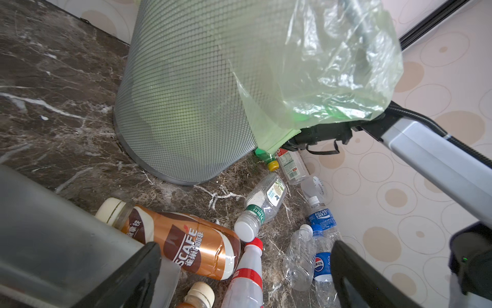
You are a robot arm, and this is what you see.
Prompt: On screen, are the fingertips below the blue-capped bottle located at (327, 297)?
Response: no

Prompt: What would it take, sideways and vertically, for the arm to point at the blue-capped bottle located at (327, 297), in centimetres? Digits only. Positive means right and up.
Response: (17.5, -32.0)

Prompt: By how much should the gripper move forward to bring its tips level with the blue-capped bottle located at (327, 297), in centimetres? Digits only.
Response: 13.0

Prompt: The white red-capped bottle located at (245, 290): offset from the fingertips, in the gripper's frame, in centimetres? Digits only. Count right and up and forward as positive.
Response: (0.3, -16.0, 6.4)

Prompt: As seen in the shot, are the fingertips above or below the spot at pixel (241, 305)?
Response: above

